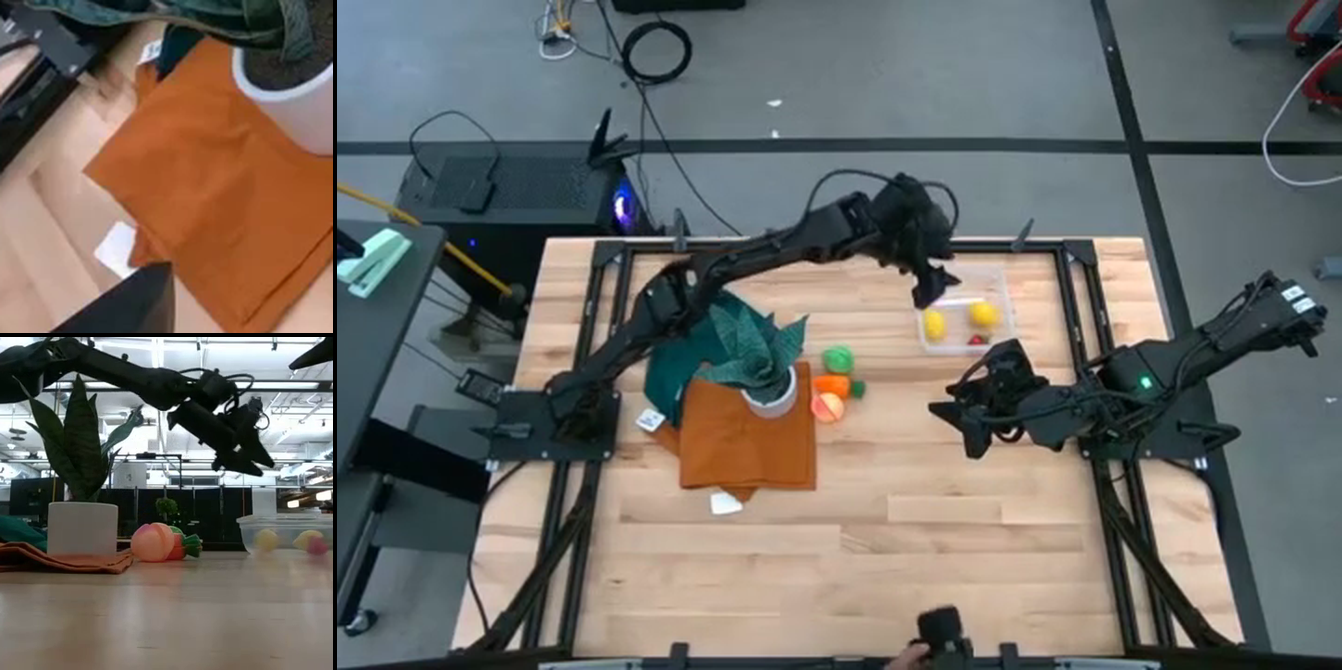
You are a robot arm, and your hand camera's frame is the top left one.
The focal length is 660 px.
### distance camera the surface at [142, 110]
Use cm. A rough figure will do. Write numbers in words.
Fifty-five centimetres

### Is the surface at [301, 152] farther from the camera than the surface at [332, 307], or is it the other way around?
The surface at [301, 152]

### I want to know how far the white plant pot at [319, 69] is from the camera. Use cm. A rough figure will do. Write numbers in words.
Thirty-nine centimetres

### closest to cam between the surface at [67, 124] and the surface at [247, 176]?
The surface at [247, 176]

